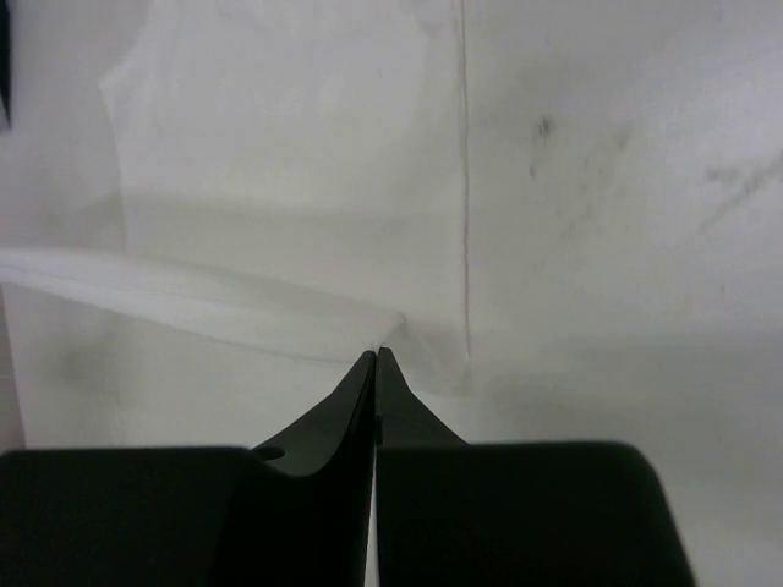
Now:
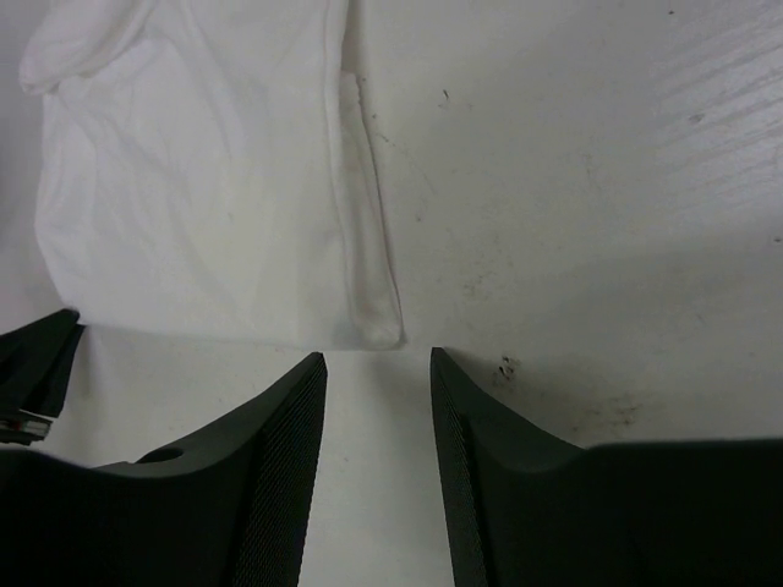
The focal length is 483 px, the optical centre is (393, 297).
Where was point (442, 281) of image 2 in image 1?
[504, 74]
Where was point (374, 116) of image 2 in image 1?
out of view
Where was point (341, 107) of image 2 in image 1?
out of view
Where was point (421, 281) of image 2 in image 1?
[488, 77]
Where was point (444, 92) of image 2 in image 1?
out of view
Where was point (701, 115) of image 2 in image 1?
out of view
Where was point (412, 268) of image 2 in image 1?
[482, 68]
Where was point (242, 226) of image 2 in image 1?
[333, 60]
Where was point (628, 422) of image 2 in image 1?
[622, 143]
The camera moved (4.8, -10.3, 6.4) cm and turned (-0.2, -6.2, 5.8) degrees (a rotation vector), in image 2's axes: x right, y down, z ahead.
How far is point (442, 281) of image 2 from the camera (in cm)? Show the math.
In image 1: (504, 74)
Lens distortion: small
Corrected for the turn = (504, 74) rotated by (0.2, 6.2, -5.8) degrees = (537, 52)
Parallax in y = 52 - 281 = -229 px
Pixels from centre = 52 - 297 = -245 px
Depth = (focal length · move down - pixels from centre · move ahead) / parallax = (483 · (-10.3) - (-245) · 6.4) / (-229) = (-4974.9 - (-1568)) / (-229) = -3406.9 / (-229) = 14.9 cm
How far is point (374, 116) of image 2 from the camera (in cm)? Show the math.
In image 1: out of view, so can't triangulate
Estimated depth ≈ 15.3 cm
